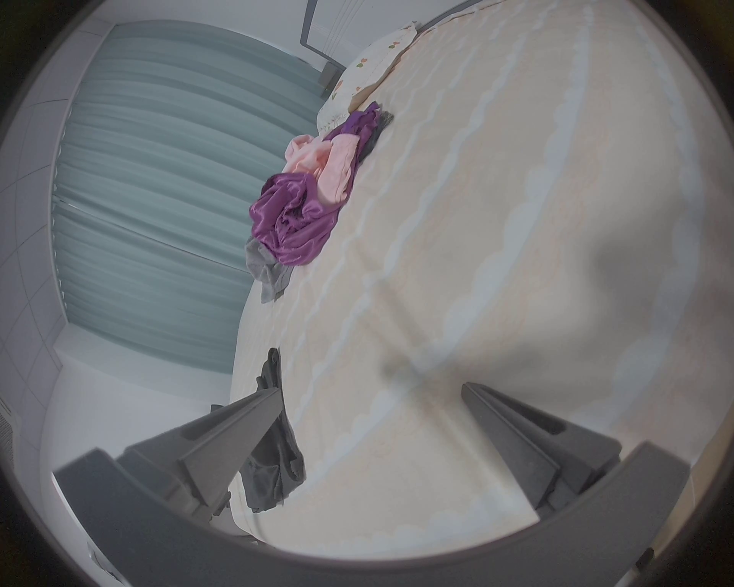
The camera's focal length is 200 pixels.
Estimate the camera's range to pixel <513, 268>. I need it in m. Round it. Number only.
0.08

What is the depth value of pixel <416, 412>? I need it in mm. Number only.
97

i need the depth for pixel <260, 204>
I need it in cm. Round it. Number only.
29

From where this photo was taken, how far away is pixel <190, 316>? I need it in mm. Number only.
1592

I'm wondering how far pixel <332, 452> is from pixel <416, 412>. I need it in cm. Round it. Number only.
10

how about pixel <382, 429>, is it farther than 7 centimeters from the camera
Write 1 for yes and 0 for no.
1

